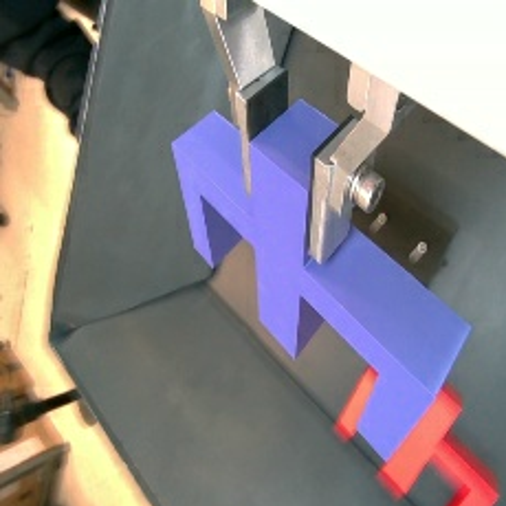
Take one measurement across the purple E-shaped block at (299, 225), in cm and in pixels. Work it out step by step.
True span ≈ 15.4 cm
Endpoints: (204, 118), (441, 385)
Span in pixels = √((441 - 204)² + (385 - 118)²) = 357 px
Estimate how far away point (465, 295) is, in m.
0.365
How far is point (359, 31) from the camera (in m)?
0.072
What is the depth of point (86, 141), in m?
0.422
